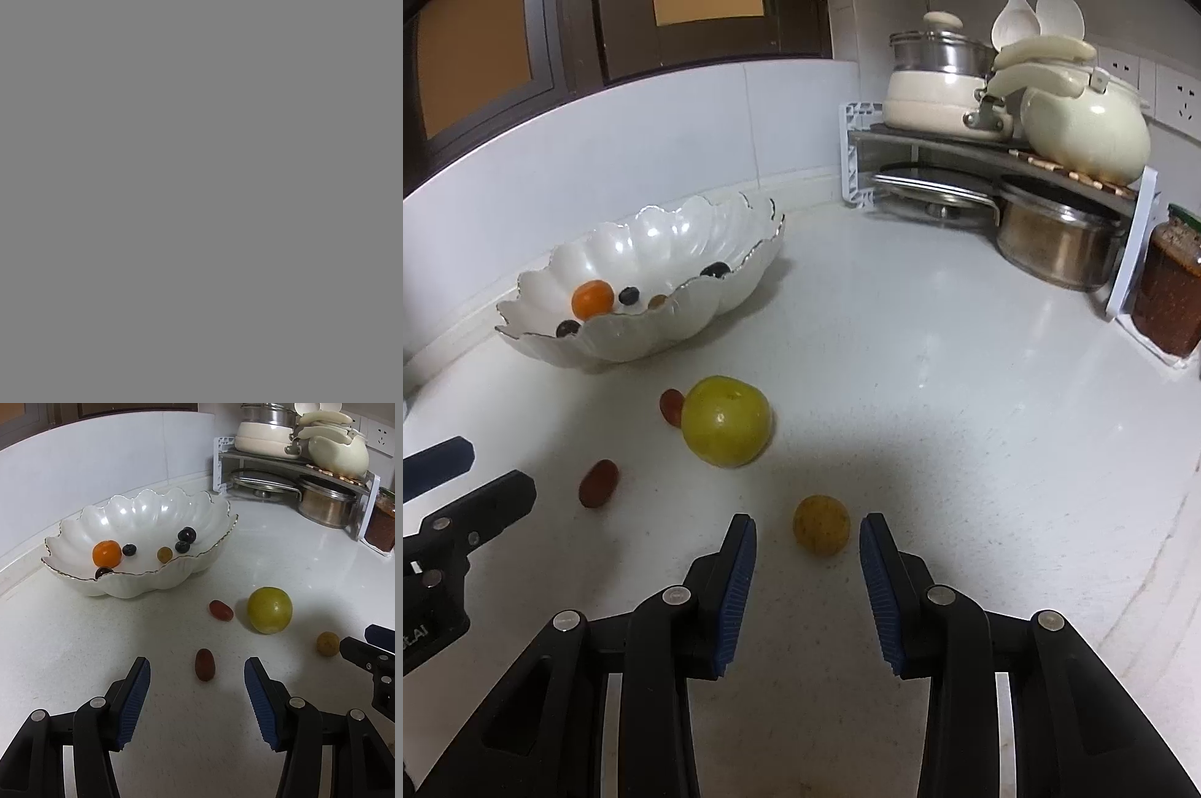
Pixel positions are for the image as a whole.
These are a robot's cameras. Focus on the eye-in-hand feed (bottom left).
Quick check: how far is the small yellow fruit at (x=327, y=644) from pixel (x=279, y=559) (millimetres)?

Approx. 172 millimetres

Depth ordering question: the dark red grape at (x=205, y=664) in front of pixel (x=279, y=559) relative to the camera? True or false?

True

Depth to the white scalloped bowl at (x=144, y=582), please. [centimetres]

Approx. 21.0 centimetres

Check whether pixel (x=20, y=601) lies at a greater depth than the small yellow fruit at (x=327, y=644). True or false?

True

